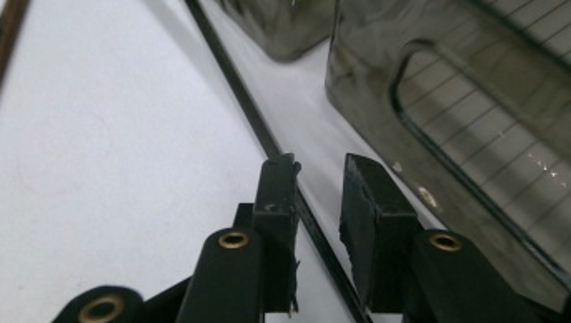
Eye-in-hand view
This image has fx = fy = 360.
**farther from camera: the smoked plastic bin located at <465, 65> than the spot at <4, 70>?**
no

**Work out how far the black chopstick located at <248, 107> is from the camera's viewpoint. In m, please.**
0.15 m

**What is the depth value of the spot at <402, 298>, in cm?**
7 cm

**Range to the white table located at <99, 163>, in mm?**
143 mm

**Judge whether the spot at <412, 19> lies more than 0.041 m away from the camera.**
yes

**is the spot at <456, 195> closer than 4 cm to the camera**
no

